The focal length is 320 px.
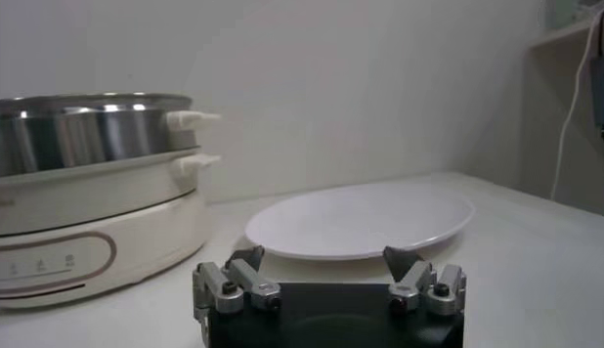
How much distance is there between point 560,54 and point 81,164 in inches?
37.73

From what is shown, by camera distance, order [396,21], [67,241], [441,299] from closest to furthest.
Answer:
[441,299], [67,241], [396,21]

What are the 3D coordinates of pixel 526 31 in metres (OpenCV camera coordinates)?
(0.534, -0.338, 0.745)

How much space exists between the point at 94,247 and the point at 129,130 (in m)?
0.133

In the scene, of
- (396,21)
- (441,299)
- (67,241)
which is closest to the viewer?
(441,299)

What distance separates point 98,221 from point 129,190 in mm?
45

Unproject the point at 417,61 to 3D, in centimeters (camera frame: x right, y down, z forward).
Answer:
(27.3, -26.6, 74.8)

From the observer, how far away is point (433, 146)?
78.9cm

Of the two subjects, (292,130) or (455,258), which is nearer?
(455,258)

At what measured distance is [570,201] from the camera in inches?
31.89

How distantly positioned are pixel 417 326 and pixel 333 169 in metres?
0.662

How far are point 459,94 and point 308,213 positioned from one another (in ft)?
1.654

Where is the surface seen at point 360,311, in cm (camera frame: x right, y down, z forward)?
(2.6, 6.1, 14.2)

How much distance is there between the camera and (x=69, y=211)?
340 mm

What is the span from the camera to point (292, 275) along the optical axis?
1.174 ft

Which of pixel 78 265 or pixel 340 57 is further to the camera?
pixel 340 57

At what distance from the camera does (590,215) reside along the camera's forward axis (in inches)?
15.83

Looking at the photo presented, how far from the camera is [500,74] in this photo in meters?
0.762

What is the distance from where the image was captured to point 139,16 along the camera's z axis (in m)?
0.713

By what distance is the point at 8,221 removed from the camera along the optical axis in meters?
0.331

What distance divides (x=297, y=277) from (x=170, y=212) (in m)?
0.182

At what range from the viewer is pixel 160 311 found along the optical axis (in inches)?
12.58

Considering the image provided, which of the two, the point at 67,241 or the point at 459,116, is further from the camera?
the point at 459,116
